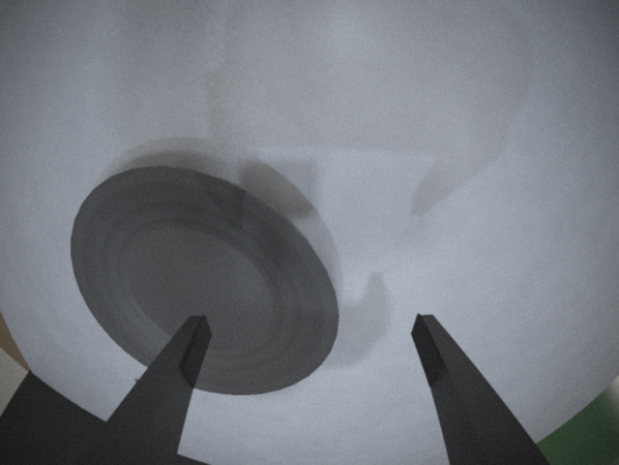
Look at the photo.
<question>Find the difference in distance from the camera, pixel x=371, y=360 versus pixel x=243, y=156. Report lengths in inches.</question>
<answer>Close to 3.1 in.</answer>
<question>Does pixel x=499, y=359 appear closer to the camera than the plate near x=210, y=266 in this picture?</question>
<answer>No</answer>
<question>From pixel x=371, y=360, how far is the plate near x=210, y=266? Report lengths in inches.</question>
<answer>Around 6.3 in, point to point.</answer>
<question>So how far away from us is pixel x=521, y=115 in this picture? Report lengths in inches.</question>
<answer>I'd estimate 4.9 in.</answer>
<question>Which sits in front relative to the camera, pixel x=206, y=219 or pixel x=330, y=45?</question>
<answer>Pixel x=330, y=45 is in front.</answer>
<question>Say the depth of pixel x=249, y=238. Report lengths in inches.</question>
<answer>Estimated at 6.1 in.</answer>
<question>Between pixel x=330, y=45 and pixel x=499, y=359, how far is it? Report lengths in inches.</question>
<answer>Estimated: 13.2 in.</answer>
